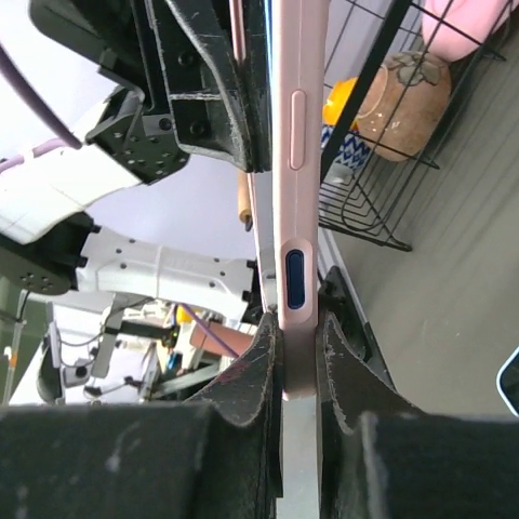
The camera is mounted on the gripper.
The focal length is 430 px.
> how far in front of the tool tip is the pink-cased phone at column 300, row 21, along the approach
(Unit: millimeters) Just the number.
15
